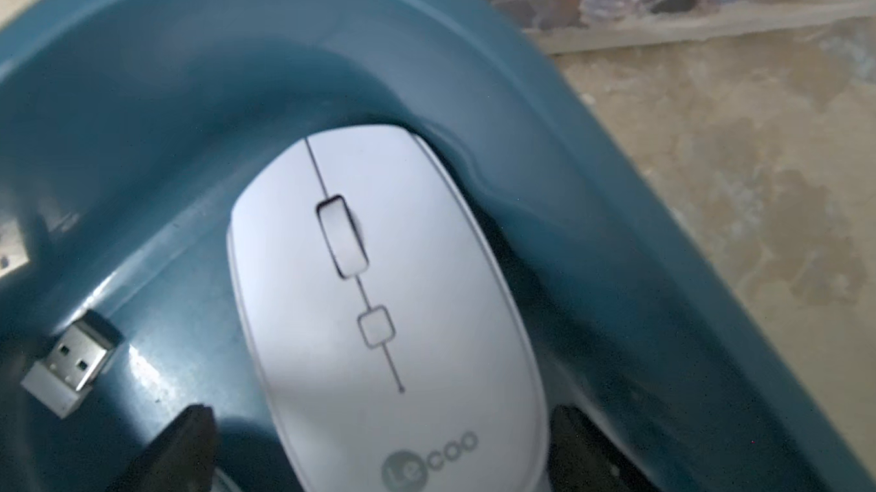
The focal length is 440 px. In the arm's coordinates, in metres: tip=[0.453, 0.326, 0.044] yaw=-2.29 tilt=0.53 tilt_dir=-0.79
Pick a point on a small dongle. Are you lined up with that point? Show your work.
Small dongle: pixel (75, 364)
Going straight down, the gripper lands at: (384, 435)
Gap right in the image ≈ -0.081 m
Gap up in the image ≈ 0.007 m
Image right, in the arm's axes = (cos(yaw), sin(yaw)) = (cos(-2.29), sin(-2.29)) = (-0.659, -0.752)
Image up, in the arm's axes = (-sin(yaw), cos(yaw)) = (0.752, -0.659)
Move = gap right · image right + gap up · image up = -0.081 · (-0.659, -0.752) + 0.007 · (0.752, -0.659) = (0.059, 0.056) m
New position = tip + move = (0.453, 0.326) + (0.059, 0.056) = (0.512, 0.382) m
Distance to move = √(0.059² + 0.056²) = 0.081 m
Lined up (within 0.02 m)? 0.081 ≥ 0.02, so no
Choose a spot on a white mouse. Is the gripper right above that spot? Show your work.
White mouse: pixel (387, 341)
Going straight down, the gripper lands at: (384, 435)
Gap right in the image ≈ 0.000 m
Gap up in the image ≈ 0.021 m
Image right, in the arm's axes = (cos(yaw), sin(yaw)) = (cos(-2.29), sin(-2.29)) = (-0.659, -0.752)
Image up, in the arm's axes = (-sin(yaw), cos(yaw)) = (0.752, -0.659)
Move = gap right · image right + gap up · image up = 0.000 · (-0.659, -0.752) + 0.021 · (0.752, -0.659) = (0.016, -0.014) m
New position = tip + move = (0.453, 0.326) + (0.016, -0.014) = (0.469, 0.312) m
Distance to move = √(0.016² + (-0.014)²) = 0.021 m
Lined up (within 0.02 m)? 0.021 ≥ 0.02, so no
